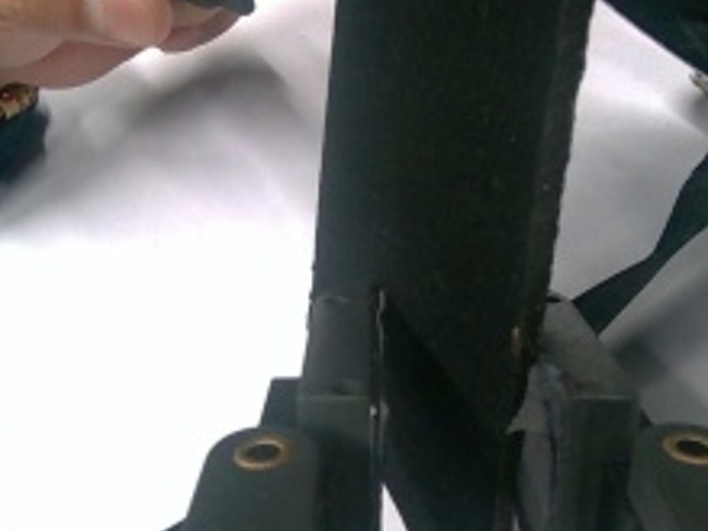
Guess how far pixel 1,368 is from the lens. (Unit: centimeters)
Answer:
21.3 cm from the camera.
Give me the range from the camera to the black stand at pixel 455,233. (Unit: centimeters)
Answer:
8.2 cm from the camera.
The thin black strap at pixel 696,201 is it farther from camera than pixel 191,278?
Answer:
no
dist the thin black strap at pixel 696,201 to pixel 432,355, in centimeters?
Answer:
Around 7.7 cm.
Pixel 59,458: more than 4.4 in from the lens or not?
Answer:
yes
